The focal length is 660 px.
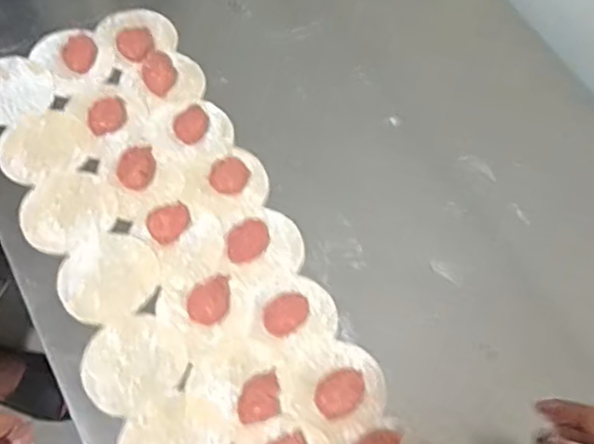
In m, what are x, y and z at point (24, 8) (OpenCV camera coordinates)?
(-0.308, -0.240, 0.745)

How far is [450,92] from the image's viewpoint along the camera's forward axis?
69.3cm

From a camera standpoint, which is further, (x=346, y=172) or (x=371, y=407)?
(x=346, y=172)

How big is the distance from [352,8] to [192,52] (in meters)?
0.19

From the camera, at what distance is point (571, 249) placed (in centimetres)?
61.6

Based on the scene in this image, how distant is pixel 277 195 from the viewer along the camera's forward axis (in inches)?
24.78

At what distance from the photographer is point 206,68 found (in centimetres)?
69.0

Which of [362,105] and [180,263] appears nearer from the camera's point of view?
[180,263]

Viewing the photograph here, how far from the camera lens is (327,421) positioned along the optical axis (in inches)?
21.01

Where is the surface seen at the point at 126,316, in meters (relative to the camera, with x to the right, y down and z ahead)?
(-0.146, 0.080, 0.562)

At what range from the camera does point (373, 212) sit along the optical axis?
2.063 ft

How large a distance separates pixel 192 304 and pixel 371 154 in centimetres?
23.4

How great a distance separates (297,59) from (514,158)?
0.819 feet

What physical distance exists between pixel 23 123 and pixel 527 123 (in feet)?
1.63

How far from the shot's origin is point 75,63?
0.67m

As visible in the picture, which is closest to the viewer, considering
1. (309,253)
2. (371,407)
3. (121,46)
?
(371,407)

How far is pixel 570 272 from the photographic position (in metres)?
0.61

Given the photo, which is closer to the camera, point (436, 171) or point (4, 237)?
point (4, 237)

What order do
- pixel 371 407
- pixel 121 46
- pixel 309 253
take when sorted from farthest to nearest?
pixel 121 46 → pixel 309 253 → pixel 371 407

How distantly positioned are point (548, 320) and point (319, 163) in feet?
0.85

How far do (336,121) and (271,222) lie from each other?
140mm

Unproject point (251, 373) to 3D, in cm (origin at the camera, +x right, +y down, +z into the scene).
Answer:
(-3.8, 12.6, 54.8)

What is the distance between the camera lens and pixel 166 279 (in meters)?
0.58
